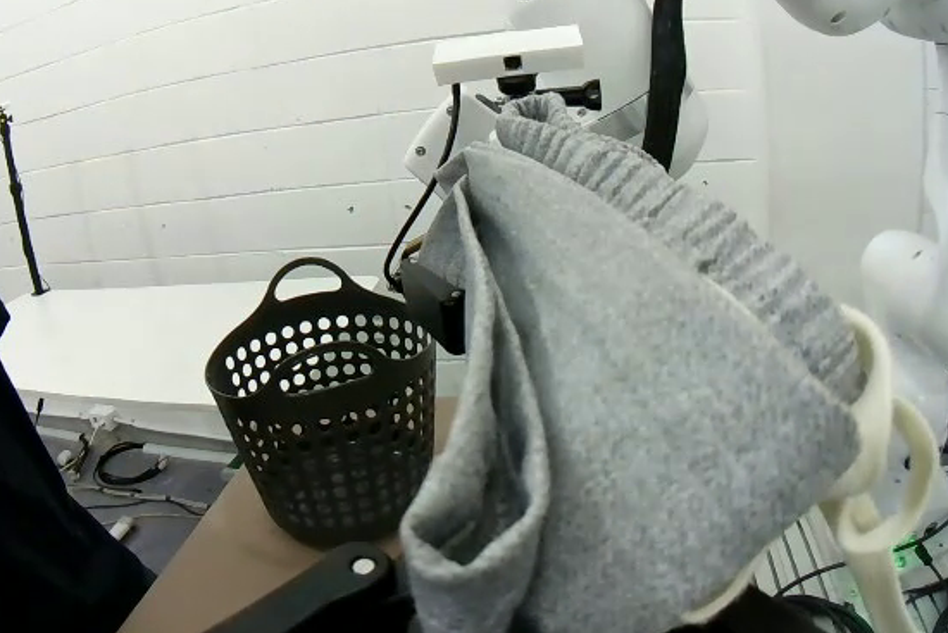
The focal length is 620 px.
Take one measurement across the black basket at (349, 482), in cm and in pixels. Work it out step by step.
Real size: about 26.5 cm
Edges: (265, 508), (387, 298)
Size in the image = sqrt((387 - 265)^2 + (508 - 298)^2) = 243 px
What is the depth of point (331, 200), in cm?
176.4
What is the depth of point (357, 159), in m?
1.721
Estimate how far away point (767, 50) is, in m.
1.362
